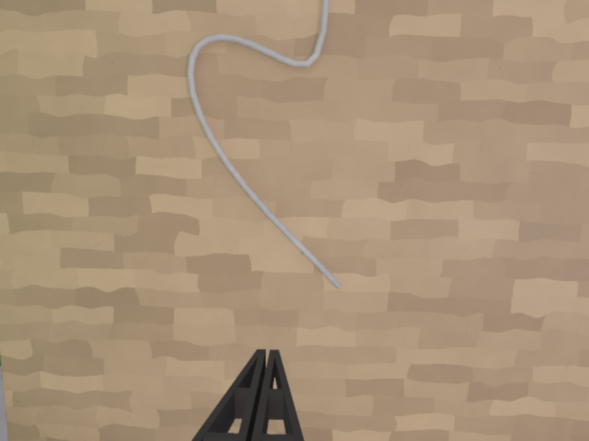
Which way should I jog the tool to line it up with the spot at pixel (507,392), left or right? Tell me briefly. It's right for the spot at pixel (507,392).
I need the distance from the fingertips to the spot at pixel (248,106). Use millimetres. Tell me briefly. Around 288 mm, I'd say.
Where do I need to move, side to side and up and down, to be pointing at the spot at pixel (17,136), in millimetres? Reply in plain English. Needs 241 mm left and 70 mm up to point at the spot at pixel (17,136).
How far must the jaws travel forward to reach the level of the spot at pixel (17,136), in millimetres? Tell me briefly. Approx. 265 mm.
